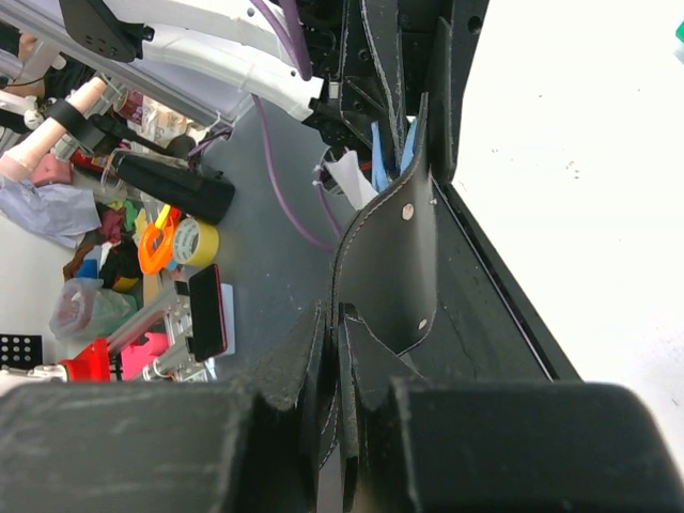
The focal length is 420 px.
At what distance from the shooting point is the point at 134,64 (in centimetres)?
69.8

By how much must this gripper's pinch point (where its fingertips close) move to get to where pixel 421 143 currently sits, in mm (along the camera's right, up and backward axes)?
(39, 68, -38)

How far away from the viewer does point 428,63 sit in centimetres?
24.0

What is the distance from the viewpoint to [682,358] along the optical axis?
0.380 meters

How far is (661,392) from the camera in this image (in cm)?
38.4

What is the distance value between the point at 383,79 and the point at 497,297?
1.142 ft

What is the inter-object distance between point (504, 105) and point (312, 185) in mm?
309

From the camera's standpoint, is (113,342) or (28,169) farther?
(113,342)

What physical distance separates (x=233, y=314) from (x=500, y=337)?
0.445m

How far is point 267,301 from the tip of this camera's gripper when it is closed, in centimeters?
55.9

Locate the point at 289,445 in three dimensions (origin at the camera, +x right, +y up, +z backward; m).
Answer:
(-0.006, -0.023, -0.052)

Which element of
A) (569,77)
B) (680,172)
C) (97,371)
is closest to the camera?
(680,172)

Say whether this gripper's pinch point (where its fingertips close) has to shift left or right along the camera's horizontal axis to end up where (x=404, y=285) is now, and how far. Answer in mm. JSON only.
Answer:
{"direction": "right", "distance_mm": 32}

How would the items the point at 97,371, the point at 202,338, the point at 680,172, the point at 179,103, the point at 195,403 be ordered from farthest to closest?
the point at 97,371 > the point at 179,103 > the point at 202,338 > the point at 680,172 > the point at 195,403

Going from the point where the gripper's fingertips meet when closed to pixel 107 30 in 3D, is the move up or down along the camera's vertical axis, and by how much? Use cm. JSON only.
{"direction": "up", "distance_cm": 22.9}

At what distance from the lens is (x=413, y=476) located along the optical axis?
3.3 centimetres

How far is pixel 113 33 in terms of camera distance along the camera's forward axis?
1.287 feet

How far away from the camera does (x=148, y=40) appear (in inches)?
16.80

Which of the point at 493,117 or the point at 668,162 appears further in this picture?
the point at 493,117

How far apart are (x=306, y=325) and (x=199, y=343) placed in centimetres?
64.4

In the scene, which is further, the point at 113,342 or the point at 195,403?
the point at 113,342

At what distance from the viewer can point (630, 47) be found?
0.455 metres

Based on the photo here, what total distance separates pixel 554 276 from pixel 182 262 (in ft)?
2.021

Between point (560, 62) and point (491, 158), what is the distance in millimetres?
135

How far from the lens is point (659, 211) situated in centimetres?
41.1

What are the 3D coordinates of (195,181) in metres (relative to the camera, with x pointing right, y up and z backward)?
(-0.262, 0.133, -0.759)

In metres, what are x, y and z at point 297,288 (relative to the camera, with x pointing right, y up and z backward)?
(-0.066, -0.052, -0.662)
